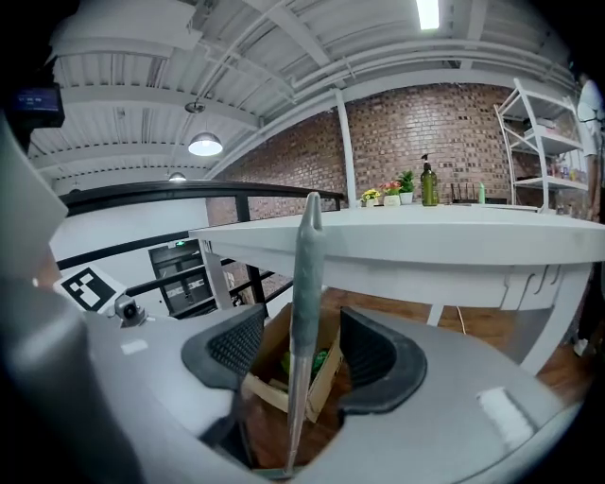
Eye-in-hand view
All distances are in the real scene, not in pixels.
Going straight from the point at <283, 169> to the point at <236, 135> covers one hundred eighty-five centimetres.
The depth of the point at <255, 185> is seventy-nine centimetres.
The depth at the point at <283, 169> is two hundred forty-nine centimetres.
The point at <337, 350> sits forty-six centimetres from the camera.
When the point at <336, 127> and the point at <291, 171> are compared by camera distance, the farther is the point at <291, 171>.
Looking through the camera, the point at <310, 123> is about one hundred ninety-six centimetres away.
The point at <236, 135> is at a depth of two hundred ninety-one centimetres.
